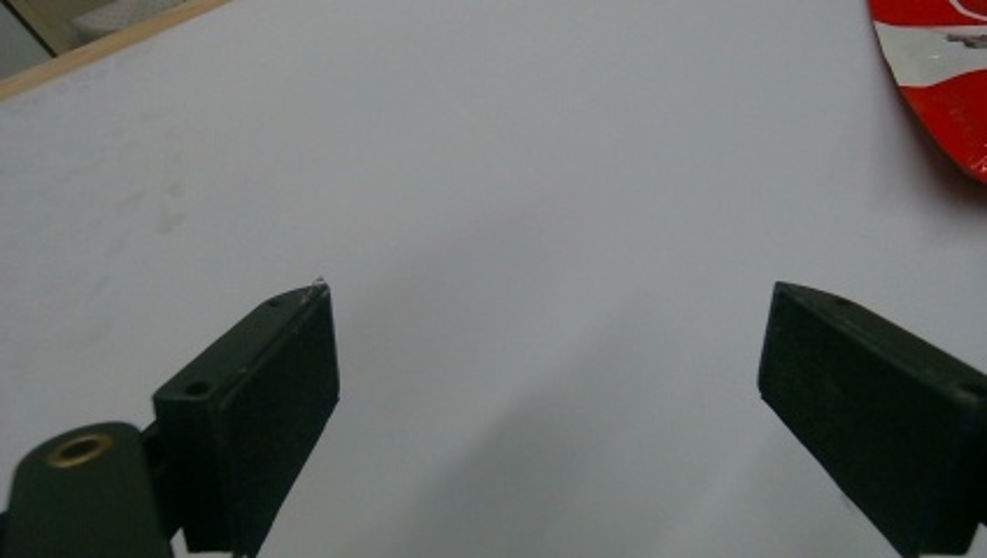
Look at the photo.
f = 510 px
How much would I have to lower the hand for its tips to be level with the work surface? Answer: around 4.8 cm
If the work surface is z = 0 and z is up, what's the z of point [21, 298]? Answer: around 0.0 cm
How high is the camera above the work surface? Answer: around 14.6 cm
